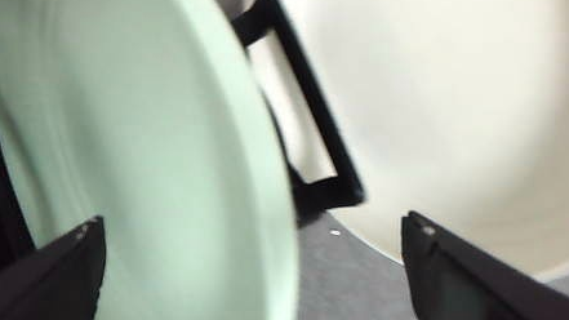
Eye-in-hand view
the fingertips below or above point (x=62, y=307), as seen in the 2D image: above
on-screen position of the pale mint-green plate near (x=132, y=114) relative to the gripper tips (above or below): above
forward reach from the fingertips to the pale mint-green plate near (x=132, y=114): 0.10m
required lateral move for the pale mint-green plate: left
